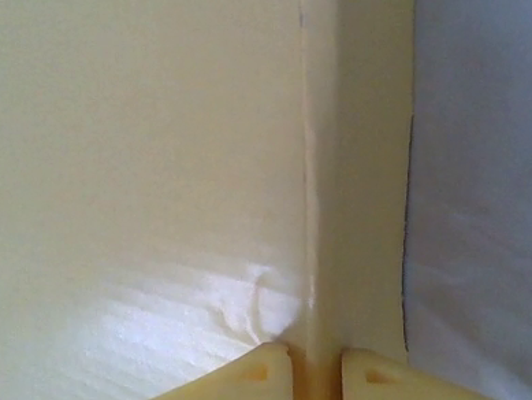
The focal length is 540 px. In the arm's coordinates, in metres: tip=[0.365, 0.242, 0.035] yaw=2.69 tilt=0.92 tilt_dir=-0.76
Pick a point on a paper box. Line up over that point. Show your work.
Paper box: at (97, 154)
Where the gripper would land: (409, 335)
Offset right in the image ≈ -0.050 m
Offset up in the image ≈ 0.035 m
Image right, in the arm's axes = (cos(yaw), sin(yaw)) = (cos(2.69), sin(2.69)) = (-0.900, 0.436)
Image up, in the arm's axes = (-sin(yaw), cos(yaw)) = (-0.436, -0.900)
Move = offset right · image right + offset up · image up = -0.050 · (-0.900, 0.436) + 0.035 · (-0.436, -0.900) = (0.030, -0.053) m
Goal = tip + move = (0.365, 0.242) + (0.030, -0.053) = (0.395, 0.189) m
Distance to move = √(0.030² + (-0.053)²) = 0.061 m
Already lined up (within 0.02 m)? 0.061 ≥ 0.02, so no
